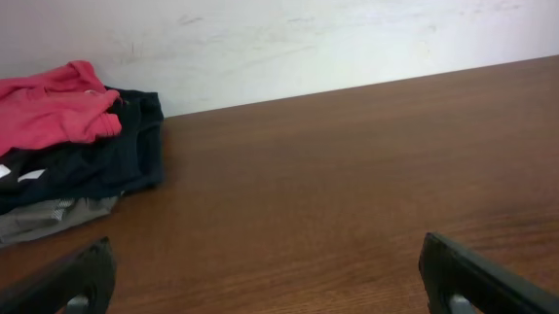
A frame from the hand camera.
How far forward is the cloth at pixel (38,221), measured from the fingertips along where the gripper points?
7.9 inches.

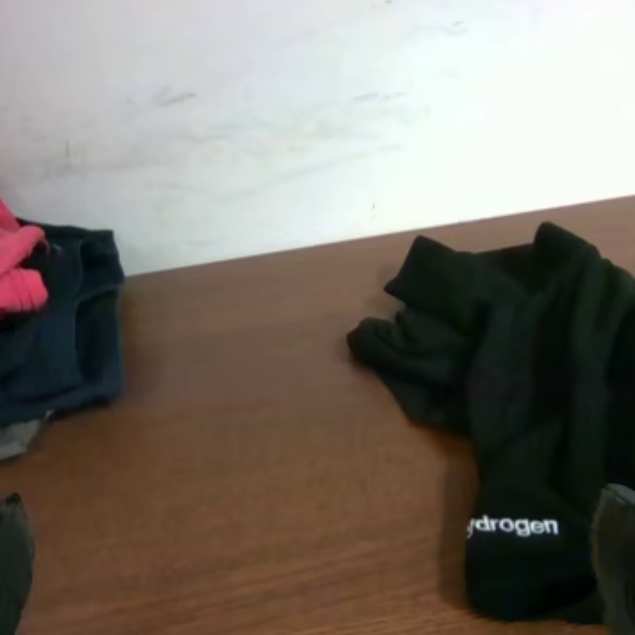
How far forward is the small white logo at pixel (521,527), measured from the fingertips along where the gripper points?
5.3 inches.

